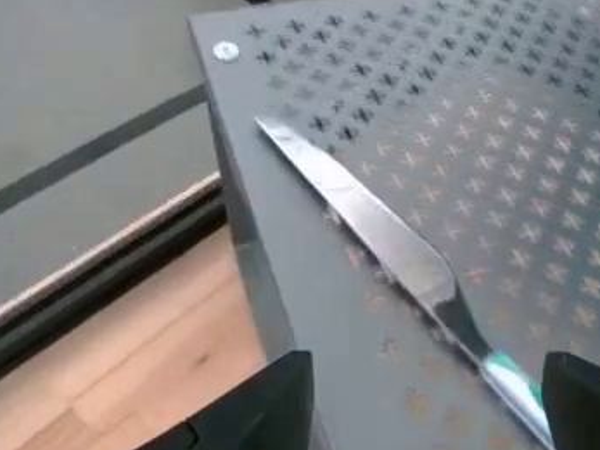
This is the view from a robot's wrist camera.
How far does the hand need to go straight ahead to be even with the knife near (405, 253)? 55 mm
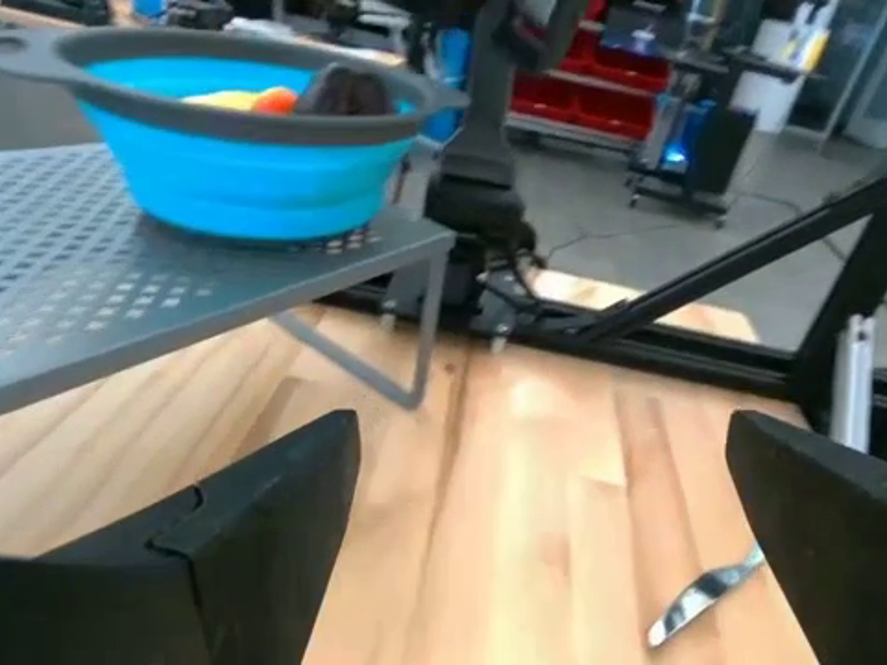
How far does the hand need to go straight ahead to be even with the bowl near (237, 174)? 190 mm
